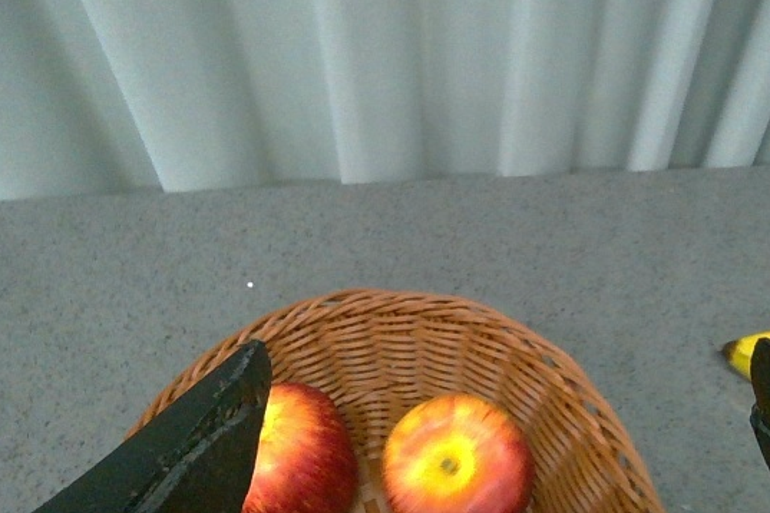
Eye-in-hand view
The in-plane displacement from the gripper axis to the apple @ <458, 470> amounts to 5 mm left and 140 mm down.
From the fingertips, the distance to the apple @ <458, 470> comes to 162 mm.
